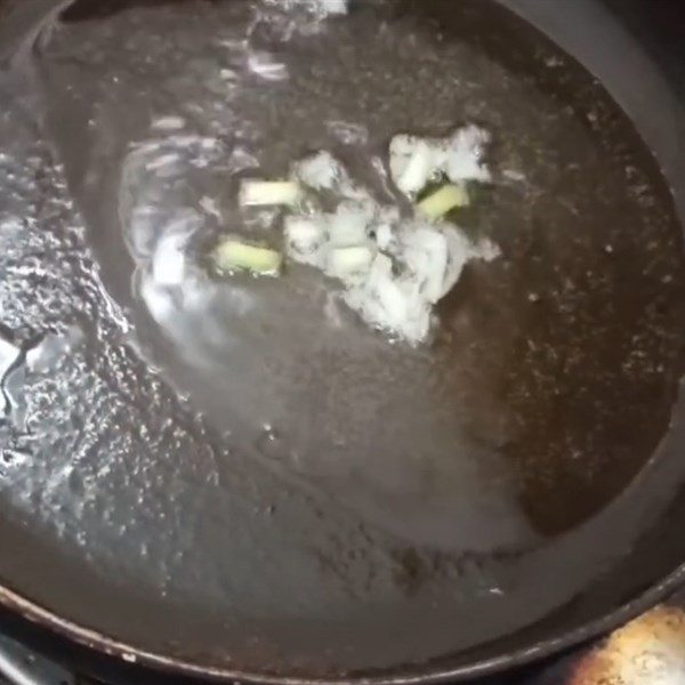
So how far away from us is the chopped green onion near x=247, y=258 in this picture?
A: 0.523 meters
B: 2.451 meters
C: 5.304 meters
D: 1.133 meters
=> A
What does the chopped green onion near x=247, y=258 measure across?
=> 0.007 meters
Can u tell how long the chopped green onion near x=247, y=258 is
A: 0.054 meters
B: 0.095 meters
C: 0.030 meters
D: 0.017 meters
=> D
